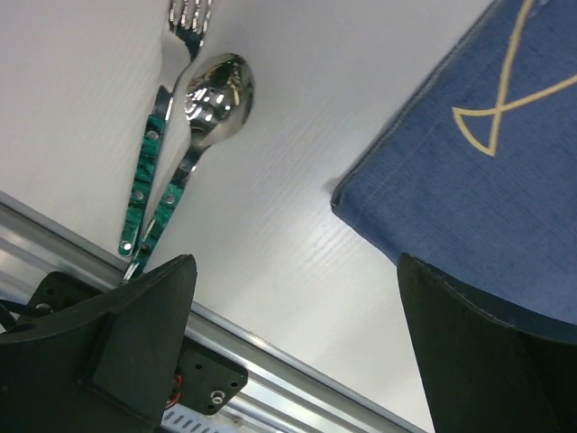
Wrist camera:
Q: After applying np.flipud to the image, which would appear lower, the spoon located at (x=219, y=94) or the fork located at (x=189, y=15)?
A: the fork
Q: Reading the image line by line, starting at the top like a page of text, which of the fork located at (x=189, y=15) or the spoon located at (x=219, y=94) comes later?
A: the spoon
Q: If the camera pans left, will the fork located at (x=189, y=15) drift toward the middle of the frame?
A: yes
